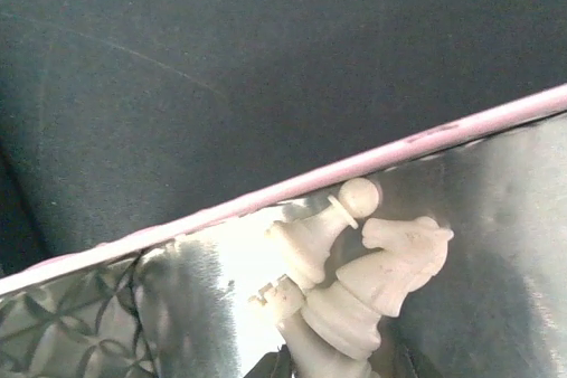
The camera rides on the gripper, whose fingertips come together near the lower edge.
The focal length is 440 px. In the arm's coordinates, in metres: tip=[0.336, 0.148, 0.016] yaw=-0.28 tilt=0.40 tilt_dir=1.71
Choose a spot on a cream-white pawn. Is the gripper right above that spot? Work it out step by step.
Cream-white pawn: at (304, 239)
Where the gripper would land: (343, 373)
Error right in the picture ~ -0.006 m
Error up in the picture ~ 0.031 m
Picture right, in the arm's axes = (cos(yaw), sin(yaw)) = (cos(-0.28), sin(-0.28)) = (0.961, -0.276)
Picture up, in the arm's axes = (-sin(yaw), cos(yaw)) = (0.276, 0.961)
Move = error right * picture right + error up * picture up = -0.006 * (0.961, -0.276) + 0.031 * (0.276, 0.961) = (0.003, 0.031) m
Target = tip + move = (0.336, 0.148) + (0.003, 0.031) = (0.339, 0.179) m
Length of the move = sqrt(0.003**2 + 0.031**2) = 0.031 m
Lined up (within 0.02 m)? 0.031 >= 0.02, so no
